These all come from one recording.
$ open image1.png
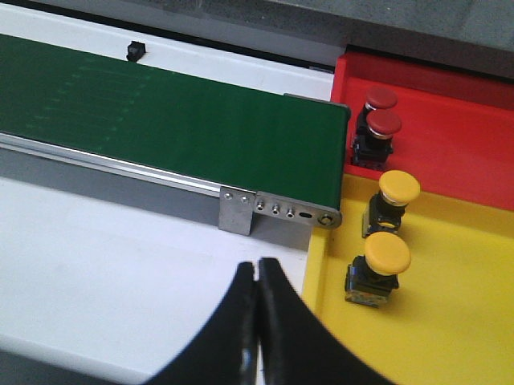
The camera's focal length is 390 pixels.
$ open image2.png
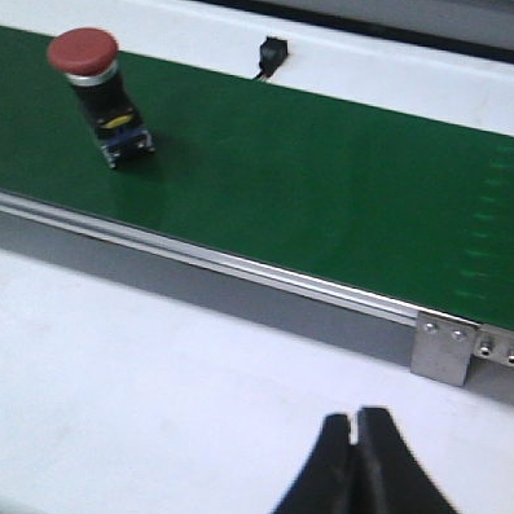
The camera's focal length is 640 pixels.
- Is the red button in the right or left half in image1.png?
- Right.
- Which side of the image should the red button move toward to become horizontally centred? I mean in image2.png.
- Right.
